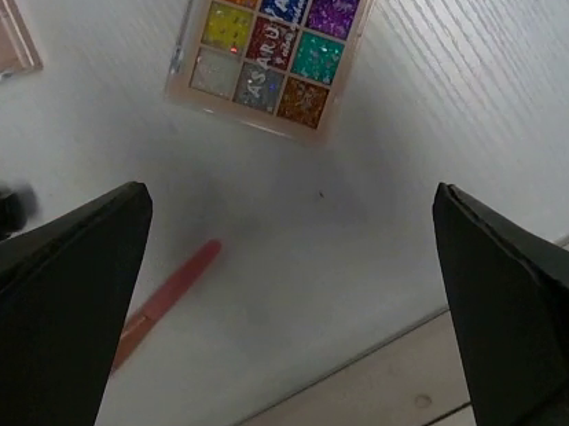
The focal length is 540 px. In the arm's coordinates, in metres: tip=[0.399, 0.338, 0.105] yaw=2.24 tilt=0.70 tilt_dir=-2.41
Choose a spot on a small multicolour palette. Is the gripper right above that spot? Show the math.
Small multicolour palette: at (275, 21)
Going straight down, the gripper lands at: (309, 138)
Error right in the picture: about -0.014 m
Error up in the picture: about 0.050 m
Picture right, in the arm's axes = (cos(yaw), sin(yaw)) = (cos(2.24), sin(2.24)) = (-0.620, 0.784)
Picture up, in the arm's axes = (-sin(yaw), cos(yaw)) = (-0.784, -0.620)
Move = error right * picture right + error up * picture up = -0.014 * (-0.620, 0.784) + 0.050 * (-0.784, -0.620) = (-0.031, -0.042) m
Target = tip + move = (0.399, 0.338) + (-0.031, -0.042) = (0.368, 0.296) m
Length of the move = sqrt((-0.031)^2 + (-0.042)^2) = 0.052 m
Lined up (within 0.02 m)? 0.052 >= 0.02, so no
